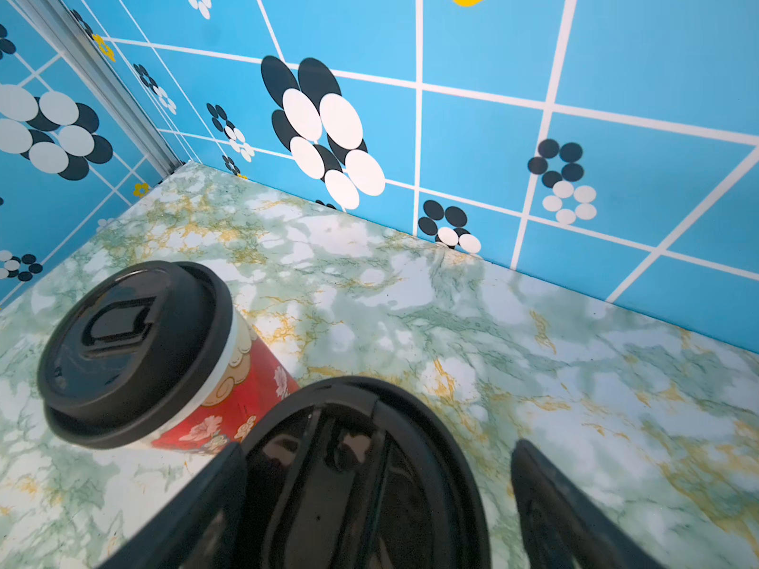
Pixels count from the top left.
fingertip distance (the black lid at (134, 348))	10.9 centimeters
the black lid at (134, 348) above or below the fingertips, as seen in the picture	above
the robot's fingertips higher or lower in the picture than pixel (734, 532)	higher
